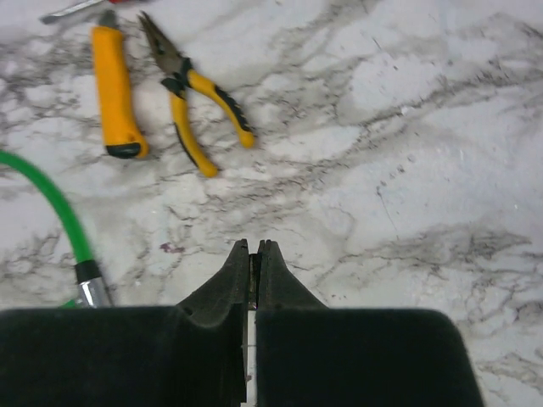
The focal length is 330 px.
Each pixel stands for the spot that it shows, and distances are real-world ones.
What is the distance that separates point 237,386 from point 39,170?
360 mm

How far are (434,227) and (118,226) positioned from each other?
0.912 ft

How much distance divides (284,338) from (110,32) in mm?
346

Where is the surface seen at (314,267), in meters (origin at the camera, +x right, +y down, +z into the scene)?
(0.033, 0.051, 0.273)

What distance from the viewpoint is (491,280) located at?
243 mm

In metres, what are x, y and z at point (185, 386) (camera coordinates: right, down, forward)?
(-0.011, 0.023, 0.043)

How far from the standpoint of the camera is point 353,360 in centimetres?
3.0

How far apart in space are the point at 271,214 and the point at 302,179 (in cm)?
3.9

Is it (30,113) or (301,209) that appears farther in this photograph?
(30,113)

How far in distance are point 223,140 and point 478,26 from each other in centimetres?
21.3

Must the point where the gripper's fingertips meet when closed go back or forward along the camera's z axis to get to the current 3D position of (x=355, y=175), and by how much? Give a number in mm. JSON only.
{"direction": "forward", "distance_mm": 115}

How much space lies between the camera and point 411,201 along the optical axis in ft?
0.834

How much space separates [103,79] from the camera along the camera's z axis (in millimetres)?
292

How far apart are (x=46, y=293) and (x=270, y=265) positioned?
0.334 m

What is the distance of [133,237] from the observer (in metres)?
0.312

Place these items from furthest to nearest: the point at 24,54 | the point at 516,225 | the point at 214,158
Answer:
the point at 24,54 > the point at 214,158 > the point at 516,225

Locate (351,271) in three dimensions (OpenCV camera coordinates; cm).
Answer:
(6.2, 5.3, 26.6)

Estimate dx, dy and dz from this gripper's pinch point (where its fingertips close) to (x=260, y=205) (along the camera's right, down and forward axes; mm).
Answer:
(-5, -20, 133)

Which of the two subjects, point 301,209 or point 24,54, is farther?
point 24,54

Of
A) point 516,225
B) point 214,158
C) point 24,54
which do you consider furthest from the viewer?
point 24,54

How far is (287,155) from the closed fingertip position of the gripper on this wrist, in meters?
0.142

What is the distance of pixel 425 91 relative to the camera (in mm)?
250

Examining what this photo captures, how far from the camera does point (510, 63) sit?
236 mm

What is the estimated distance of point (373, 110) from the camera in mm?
259

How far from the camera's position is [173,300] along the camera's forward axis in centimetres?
30.4

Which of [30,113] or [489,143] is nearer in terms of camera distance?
[489,143]

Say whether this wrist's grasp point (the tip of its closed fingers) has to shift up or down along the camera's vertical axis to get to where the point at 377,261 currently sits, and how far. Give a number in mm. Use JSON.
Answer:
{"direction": "down", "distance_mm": 24}
